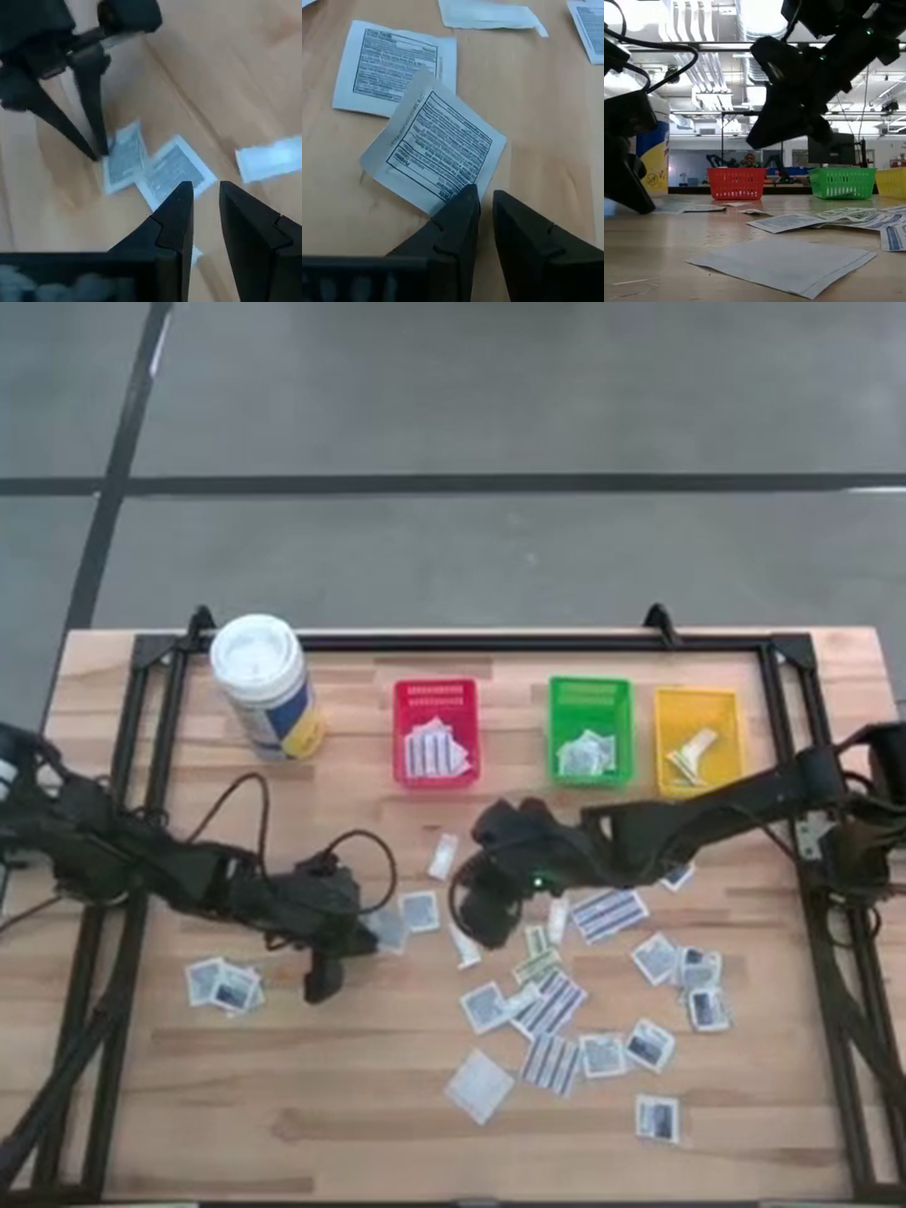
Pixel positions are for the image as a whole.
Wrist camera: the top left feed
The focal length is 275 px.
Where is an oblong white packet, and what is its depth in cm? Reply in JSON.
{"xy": [286, 157], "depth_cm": 18.6}
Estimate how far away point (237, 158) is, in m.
0.197
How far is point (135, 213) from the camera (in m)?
0.205
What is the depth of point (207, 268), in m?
0.173
